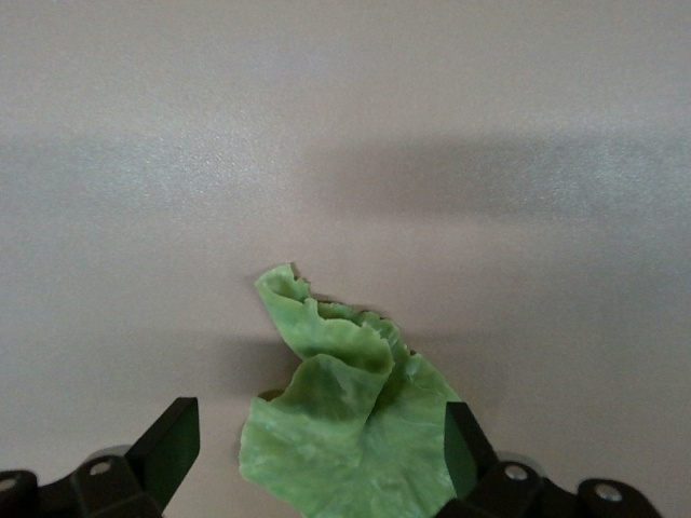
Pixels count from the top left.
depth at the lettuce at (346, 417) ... 18 cm
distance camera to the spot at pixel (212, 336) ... 19 cm
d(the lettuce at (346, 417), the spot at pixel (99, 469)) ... 10 cm
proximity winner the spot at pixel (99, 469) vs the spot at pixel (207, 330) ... the spot at pixel (99, 469)
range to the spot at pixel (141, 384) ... 19 cm
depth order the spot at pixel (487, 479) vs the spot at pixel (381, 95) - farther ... the spot at pixel (381, 95)
